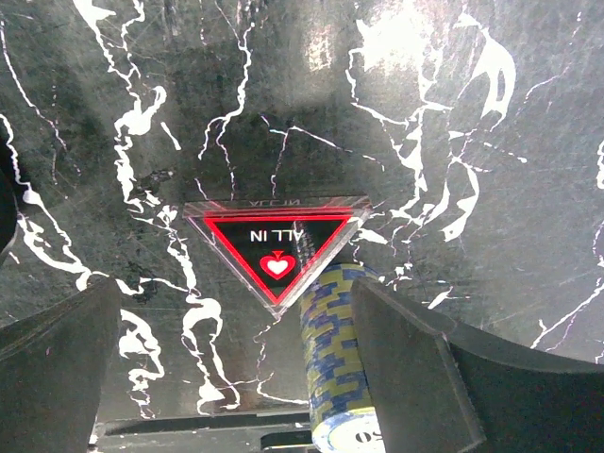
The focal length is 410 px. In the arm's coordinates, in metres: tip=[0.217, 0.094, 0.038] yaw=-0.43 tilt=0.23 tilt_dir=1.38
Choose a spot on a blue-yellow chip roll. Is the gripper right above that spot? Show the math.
Blue-yellow chip roll: pixel (345, 429)
Spot straight below the gripper: (224, 246)
Error right in the image: about 0.045 m
Error up in the image: about -0.032 m
Image right, in the arm's axes = (cos(yaw), sin(yaw)) = (cos(-0.43), sin(-0.43)) = (0.909, -0.417)
Image up, in the arm's axes = (-sin(yaw), cos(yaw)) = (0.417, 0.909)
Move = error right * image right + error up * image up = 0.045 * (0.909, -0.417) + (-0.032) * (0.417, 0.909) = (0.028, -0.048) m
Target = tip + move = (0.217, 0.094) + (0.028, -0.048) = (0.245, 0.046) m
Length of the move = sqrt(0.028^2 + (-0.048)^2) = 0.056 m
Lined up (within 0.02 m)? 0.056 >= 0.02, so no
